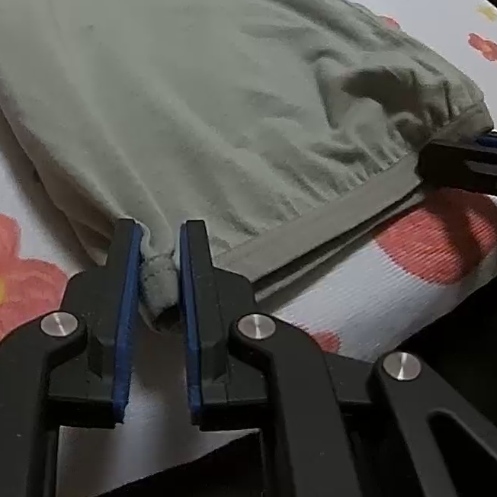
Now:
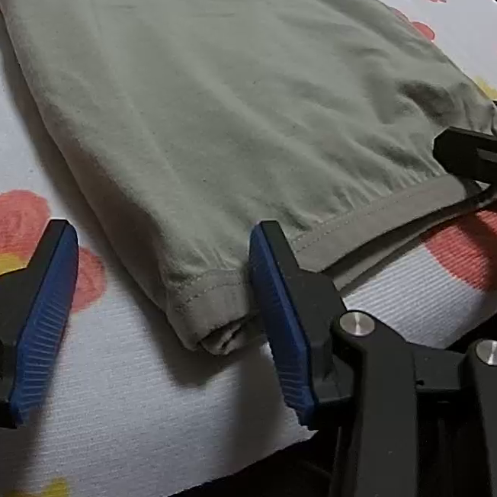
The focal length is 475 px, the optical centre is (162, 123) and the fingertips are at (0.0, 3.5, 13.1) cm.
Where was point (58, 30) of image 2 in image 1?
[25, 55]
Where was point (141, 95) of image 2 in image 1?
[106, 113]
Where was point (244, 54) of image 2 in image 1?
[201, 67]
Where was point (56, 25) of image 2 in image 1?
[24, 50]
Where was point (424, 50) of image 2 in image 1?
[386, 46]
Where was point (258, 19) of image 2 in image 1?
[215, 29]
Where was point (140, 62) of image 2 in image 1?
[104, 81]
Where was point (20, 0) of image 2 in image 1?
out of view
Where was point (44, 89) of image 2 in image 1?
[16, 113]
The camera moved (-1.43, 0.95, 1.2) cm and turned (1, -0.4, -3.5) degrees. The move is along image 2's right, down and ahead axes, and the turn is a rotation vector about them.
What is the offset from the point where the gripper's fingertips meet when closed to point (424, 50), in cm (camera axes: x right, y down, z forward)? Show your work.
Same point in image 1: (386, 46)
Lens distortion: too large to triangulate
Depth ≈ 19.2 cm
Right of the camera ≈ 12.0 cm
Down from the camera ≈ -3.3 cm
From the fingertips = (right, down, depth) - fingertips = (12.0, -3.3, 19.2) - (0.0, 3.5, 13.1) = (12.0, -6.8, 6.1) cm
Between the fingers? no
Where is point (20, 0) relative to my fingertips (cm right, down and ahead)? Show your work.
Same point in image 1: out of view, so can't triangulate
Depth ≈ 18.3 cm
Right of the camera ≈ -5.8 cm
Down from the camera ≈ -5.0 cm
From the fingertips = (right, down, depth) - fingertips = (-5.8, -5.0, 18.3) - (0.0, 3.5, 13.1) = (-5.8, -8.5, 5.2) cm
Between the fingers? no
